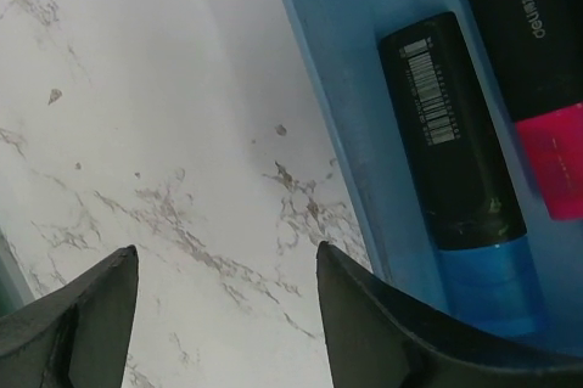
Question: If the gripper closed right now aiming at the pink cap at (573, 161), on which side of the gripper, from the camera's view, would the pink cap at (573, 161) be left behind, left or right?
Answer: Right

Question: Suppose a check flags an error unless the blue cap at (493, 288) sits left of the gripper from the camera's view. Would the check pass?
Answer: No

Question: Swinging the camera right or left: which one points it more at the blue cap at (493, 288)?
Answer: Right

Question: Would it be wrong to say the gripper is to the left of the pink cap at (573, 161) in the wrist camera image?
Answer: No

